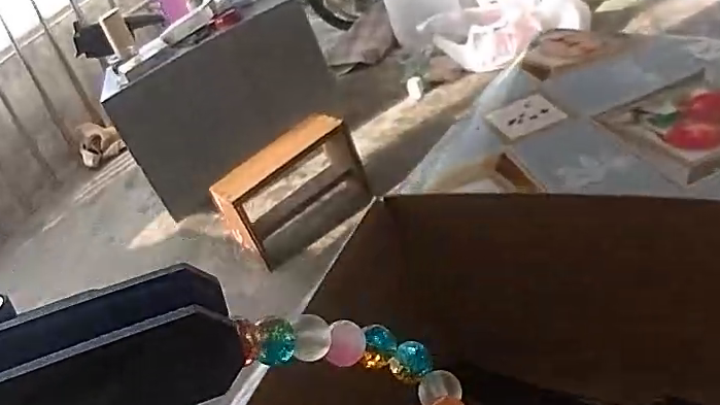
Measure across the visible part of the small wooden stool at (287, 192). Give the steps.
Real size ≈ 31.7 cm
Opposite edges: (232, 233), (353, 145)
Size in pixels = sqrt((353 - 232)^2 + (233 - 145)^2) = 150 px
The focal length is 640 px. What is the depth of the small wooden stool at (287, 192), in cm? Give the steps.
Distance from the camera = focal length * real size / size in pixels = 640 * 31.7 / 150 = 135.3 cm
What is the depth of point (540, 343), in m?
0.311
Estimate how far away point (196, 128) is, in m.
1.417
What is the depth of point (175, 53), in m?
1.327
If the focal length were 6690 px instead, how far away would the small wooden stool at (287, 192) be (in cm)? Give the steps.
Distance from the camera = focal length * real size / size in pixels = 6690 * 31.7 / 150 = 1413.8 cm
